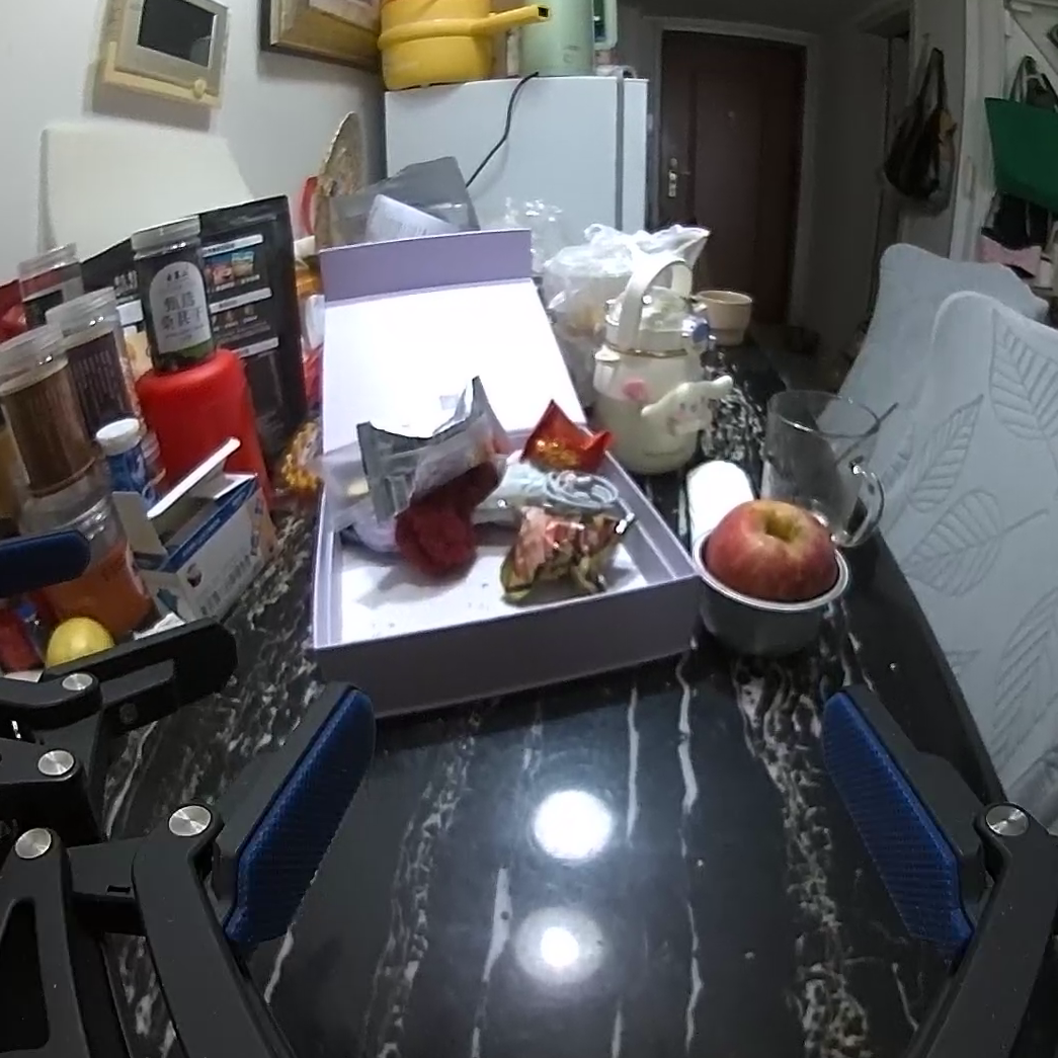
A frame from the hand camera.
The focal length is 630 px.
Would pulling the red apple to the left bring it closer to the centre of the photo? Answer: Yes.
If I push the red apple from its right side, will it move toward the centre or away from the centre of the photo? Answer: Toward the centre.
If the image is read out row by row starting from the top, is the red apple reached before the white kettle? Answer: No.
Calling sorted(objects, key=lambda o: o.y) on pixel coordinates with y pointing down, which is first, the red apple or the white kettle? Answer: The white kettle.
